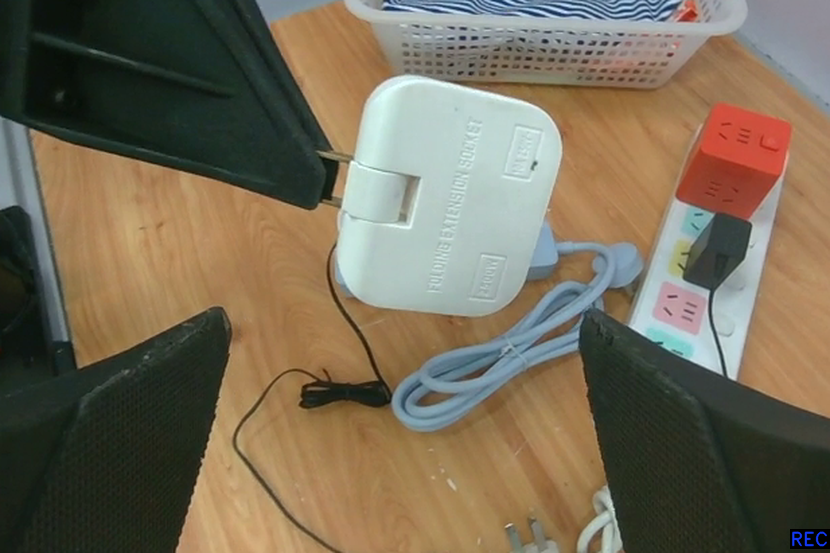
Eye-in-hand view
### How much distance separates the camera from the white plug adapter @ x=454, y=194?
156 millimetres

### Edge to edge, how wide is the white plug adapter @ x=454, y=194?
55 millimetres

